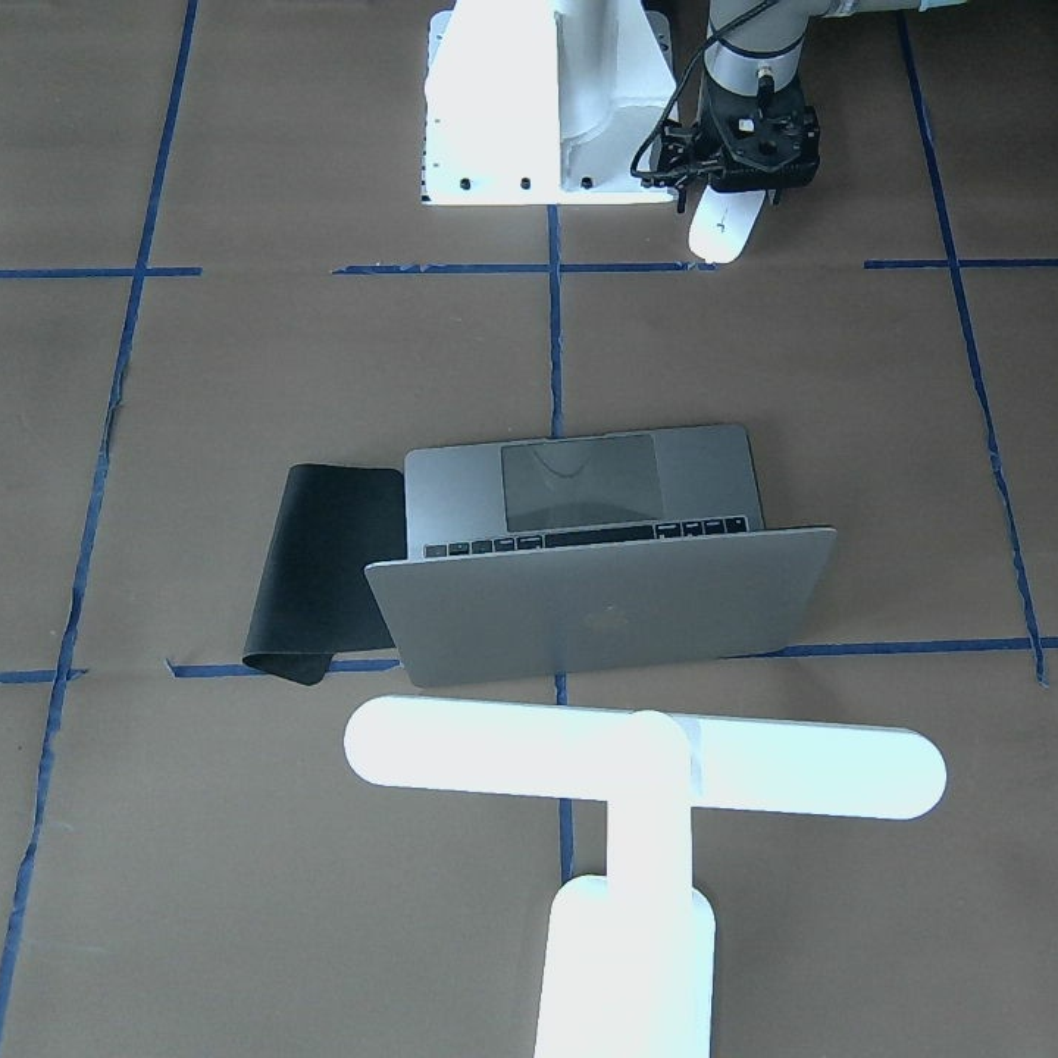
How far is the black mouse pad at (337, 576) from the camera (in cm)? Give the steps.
Endpoints: (309, 687), (365, 465)
True size ≈ 19.8 cm
Apparent size = √((365 − 309)² + (687 − 465)²) = 229 px
Focal length ≈ 1010 px
Depth = focal length × true size / apparent size = 1010 × 19.8 / 229 = 87.3 cm
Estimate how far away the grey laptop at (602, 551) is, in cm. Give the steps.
Endpoints: (590, 433), (613, 669)
True size ≈ 21.6 cm
Apparent size = √((613 − 590)² + (669 − 433)²) = 237 px
Depth = focal length × true size / apparent size = 1010 × 21.6 / 237 = 92.1 cm
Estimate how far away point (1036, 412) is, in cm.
96.0
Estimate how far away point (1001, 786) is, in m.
0.810
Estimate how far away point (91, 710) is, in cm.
80.5
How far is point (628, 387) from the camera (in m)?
0.945
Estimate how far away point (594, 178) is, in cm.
102.1
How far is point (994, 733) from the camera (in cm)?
82.6
